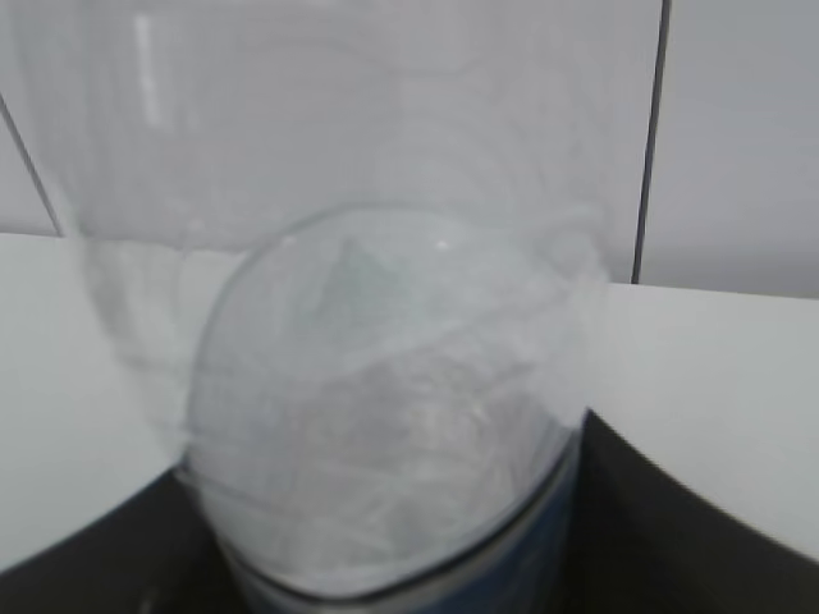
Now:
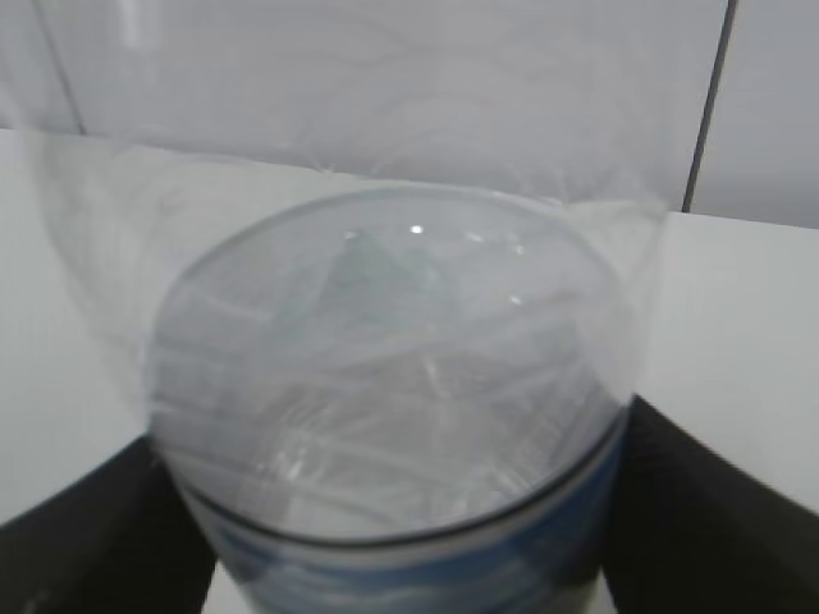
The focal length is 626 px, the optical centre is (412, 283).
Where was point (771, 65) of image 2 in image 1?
[694, 156]
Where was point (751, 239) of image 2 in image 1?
[694, 309]
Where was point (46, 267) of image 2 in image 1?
[41, 375]
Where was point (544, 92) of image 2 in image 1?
[497, 185]
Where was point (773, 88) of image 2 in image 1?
[699, 175]
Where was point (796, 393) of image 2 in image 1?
[738, 459]
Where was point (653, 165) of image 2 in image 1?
[601, 243]
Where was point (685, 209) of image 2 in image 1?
[635, 279]
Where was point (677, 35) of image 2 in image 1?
[609, 133]
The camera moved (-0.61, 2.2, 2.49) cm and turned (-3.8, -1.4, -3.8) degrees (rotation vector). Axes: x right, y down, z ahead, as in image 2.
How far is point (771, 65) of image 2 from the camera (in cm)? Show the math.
In image 1: (694, 156)
Lens distortion: small
Without the rotation = (694, 156) rotated by (3.8, 1.4, 3.8) degrees = (726, 131)
Shift in y = 131 − 65 = 66 px
Pixels from centre = 131 − 283 = -152 px
Depth = (focal length × move down − pixels from centre × move ahead) / shift = (626 × 2.2 − (-152) × 2.49) / 66 = (1377.2 − (-378.48)) / 66 = 1755.68 / 66 = 26.6 cm
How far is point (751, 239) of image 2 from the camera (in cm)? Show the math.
In image 1: (694, 309)
Lens distortion: small
Without the rotation = (694, 309) rotated by (3.8, 1.4, 3.8) degrees = (711, 287)
Shift in y = 287 − 239 = 48 px
Pixels from centre = 287 − 283 = 4 px
Depth = (focal length × move down − pixels from centre × move ahead) / shift = (626 × 2.2 − 4 × 2.49) / 48 = (1377.2 − 9.96) / 48 = 1367.24 / 48 = 28.5 cm
